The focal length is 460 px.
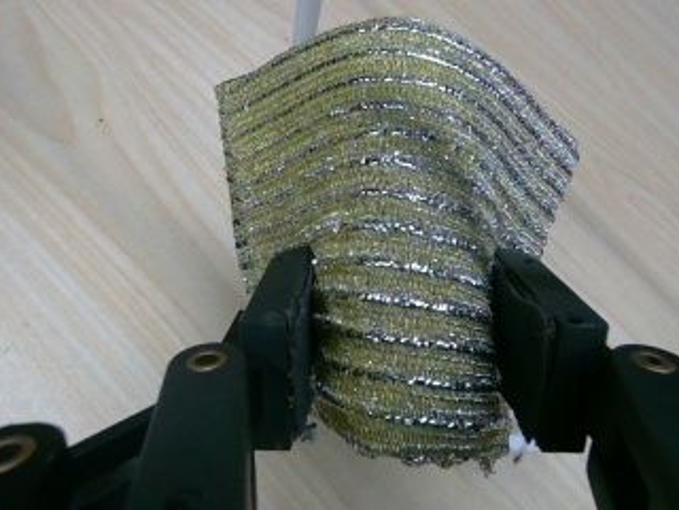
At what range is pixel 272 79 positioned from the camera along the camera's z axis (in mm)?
117

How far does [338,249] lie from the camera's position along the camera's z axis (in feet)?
0.304

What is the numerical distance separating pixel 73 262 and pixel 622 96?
0.289 meters

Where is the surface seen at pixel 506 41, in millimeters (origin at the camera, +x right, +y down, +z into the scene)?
(94, -120, 255)

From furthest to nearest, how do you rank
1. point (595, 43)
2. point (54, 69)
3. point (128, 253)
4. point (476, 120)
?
point (595, 43), point (54, 69), point (128, 253), point (476, 120)

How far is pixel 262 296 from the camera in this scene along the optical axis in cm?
8.0

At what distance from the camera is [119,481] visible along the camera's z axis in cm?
6.4

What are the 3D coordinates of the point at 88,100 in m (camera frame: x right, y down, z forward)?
(-0.108, -0.067, 0.203)

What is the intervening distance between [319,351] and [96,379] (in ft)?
0.377

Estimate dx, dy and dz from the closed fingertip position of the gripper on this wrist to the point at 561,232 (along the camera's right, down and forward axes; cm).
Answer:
(9.3, -1.7, 10.6)

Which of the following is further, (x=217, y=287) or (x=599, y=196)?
(x=599, y=196)

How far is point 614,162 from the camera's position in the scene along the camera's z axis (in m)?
0.238

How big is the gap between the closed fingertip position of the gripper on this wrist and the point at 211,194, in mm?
113

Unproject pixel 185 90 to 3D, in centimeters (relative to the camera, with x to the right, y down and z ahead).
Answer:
(-6.9, -7.5, 21.2)

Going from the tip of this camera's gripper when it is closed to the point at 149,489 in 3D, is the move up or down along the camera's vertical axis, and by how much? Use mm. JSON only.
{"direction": "down", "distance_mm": 18}

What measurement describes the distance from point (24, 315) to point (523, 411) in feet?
0.565

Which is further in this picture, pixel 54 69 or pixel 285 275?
pixel 54 69

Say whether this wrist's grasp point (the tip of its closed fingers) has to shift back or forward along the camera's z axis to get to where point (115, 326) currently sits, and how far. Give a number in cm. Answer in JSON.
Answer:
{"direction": "forward", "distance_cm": 6.2}

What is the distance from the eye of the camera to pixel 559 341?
71 millimetres

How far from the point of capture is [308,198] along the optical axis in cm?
10.2

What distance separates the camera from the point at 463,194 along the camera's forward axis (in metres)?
0.095

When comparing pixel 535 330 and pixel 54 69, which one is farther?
pixel 54 69

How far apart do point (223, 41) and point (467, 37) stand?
0.430 ft

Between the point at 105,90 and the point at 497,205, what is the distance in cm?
18.4

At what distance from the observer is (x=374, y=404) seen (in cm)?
8.5

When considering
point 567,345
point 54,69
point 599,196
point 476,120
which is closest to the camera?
point 567,345

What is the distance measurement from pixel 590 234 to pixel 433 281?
0.169 metres
